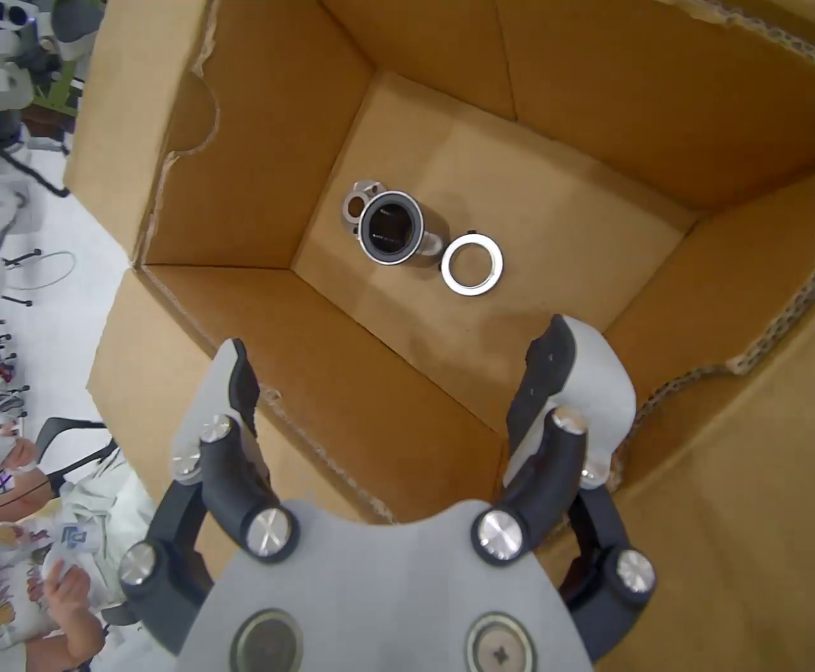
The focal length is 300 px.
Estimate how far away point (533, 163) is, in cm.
22.8
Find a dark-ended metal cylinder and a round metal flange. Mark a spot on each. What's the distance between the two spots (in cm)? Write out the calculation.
Dark-ended metal cylinder: pixel (397, 230), depth ≈ 23.1 cm
Round metal flange: pixel (471, 238), depth ≈ 24.8 cm
Offset in the image plane ≈ 6.1 cm
Depth offset = 24.8 - 23.1 = 1.7 cm
Total distance = sqrt(offset in the image plane^2 + depth offset^2) = sqrt(6.1^2 + 1.7^2) = 6.3 cm
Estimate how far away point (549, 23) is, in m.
0.116
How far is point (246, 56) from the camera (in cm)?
18.7
